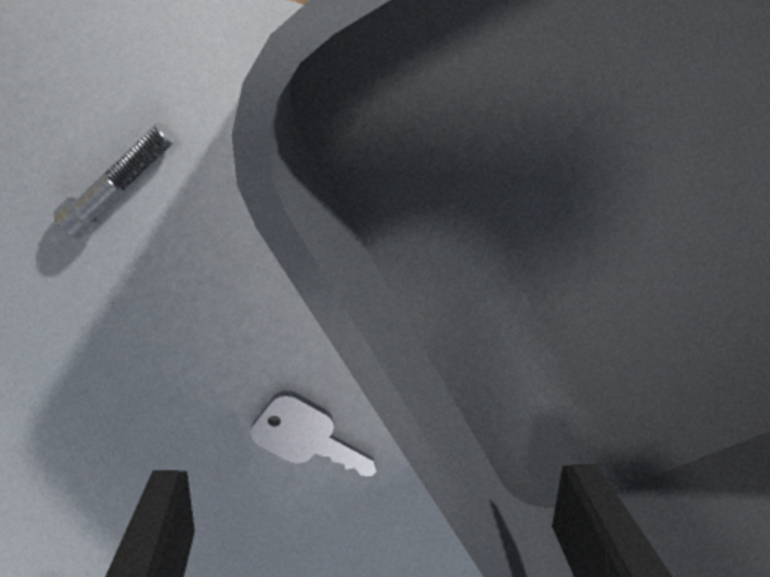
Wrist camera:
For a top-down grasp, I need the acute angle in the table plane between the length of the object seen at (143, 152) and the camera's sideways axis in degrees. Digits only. 38
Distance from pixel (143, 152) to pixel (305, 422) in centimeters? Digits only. 9
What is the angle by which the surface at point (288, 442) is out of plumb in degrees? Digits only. 90
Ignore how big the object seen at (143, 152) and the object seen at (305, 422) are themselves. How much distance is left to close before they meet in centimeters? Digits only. 7
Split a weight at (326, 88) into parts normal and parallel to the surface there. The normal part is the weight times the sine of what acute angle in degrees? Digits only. 90
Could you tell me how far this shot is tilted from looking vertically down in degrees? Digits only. 26
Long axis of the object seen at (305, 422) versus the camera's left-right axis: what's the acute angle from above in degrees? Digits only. 36
